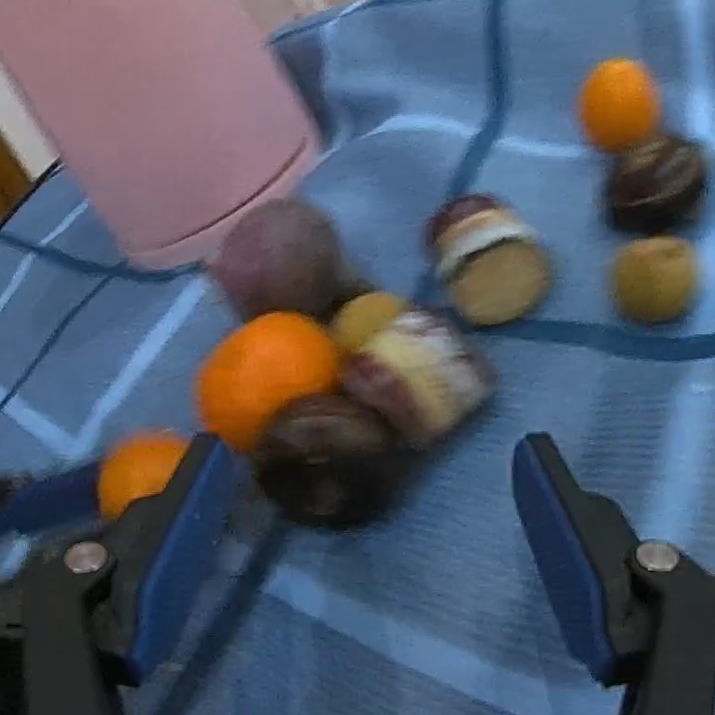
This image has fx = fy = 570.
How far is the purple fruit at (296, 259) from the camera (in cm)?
20.0
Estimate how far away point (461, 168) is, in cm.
23.8
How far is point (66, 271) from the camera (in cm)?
34.4
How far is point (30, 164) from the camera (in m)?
0.921
